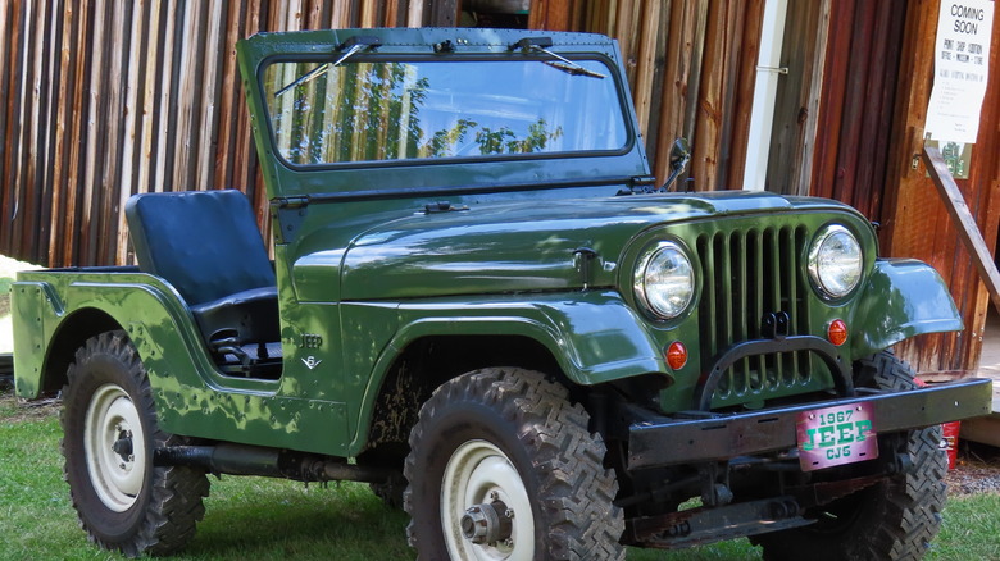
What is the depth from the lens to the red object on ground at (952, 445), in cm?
723.8
